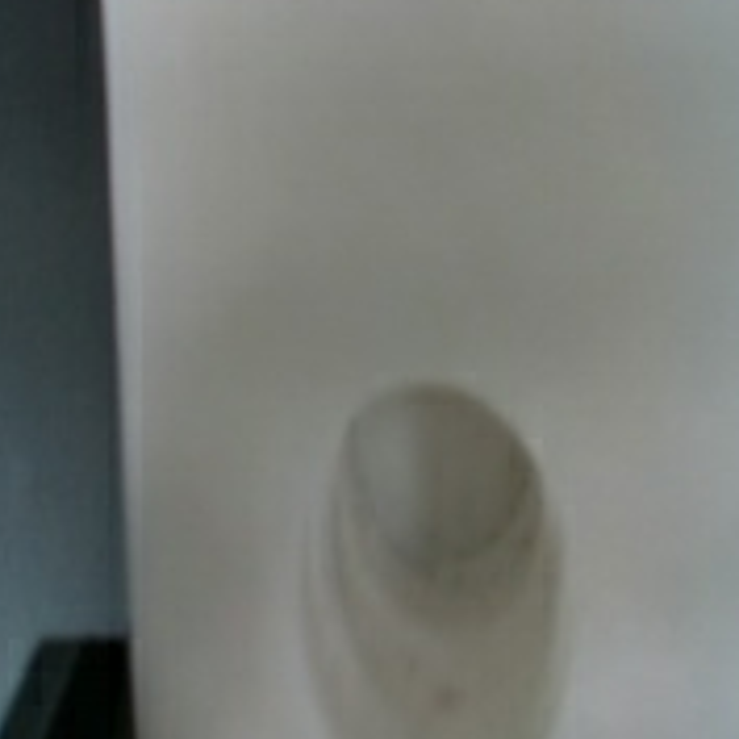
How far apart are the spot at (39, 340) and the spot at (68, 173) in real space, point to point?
16 mm.
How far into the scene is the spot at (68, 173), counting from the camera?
93 mm.
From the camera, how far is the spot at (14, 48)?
90 mm.
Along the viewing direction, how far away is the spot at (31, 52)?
90 mm.
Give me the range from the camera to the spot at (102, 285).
95 mm.
